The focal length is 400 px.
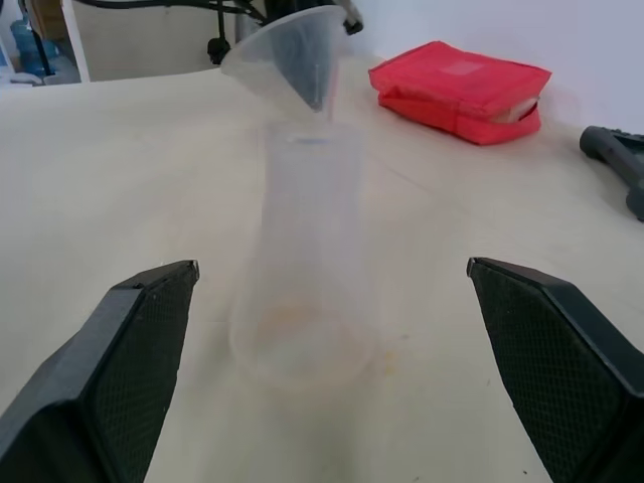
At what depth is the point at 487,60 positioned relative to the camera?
671mm

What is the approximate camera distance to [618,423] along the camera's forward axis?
5.6 cm

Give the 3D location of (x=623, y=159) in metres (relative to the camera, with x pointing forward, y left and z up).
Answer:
(0.488, -0.389, 0.103)

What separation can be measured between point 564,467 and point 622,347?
23mm

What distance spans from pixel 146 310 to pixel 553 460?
3.02 inches

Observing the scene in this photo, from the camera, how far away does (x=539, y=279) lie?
7.7 centimetres

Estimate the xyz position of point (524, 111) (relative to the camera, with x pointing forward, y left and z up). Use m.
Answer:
(0.583, -0.314, 0.194)

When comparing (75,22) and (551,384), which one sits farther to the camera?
(75,22)

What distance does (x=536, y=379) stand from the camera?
0.07 metres

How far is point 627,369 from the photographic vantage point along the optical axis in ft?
0.19

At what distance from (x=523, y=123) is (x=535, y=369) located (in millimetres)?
618

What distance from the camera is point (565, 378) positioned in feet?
0.21

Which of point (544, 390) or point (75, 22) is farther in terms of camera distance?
point (75, 22)

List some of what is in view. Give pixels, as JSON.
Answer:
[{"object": "bottle", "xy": [302, 292]}]

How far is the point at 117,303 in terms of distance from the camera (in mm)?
70

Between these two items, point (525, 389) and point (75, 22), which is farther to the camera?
point (75, 22)

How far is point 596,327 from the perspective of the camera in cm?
6.4
